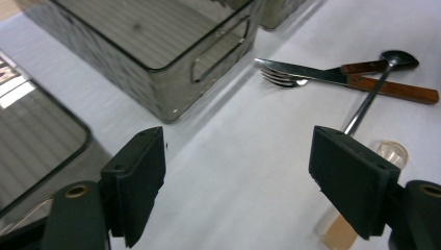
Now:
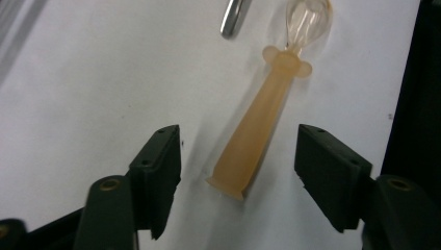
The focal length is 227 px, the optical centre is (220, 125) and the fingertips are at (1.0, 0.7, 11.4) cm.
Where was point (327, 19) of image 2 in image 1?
[405, 162]
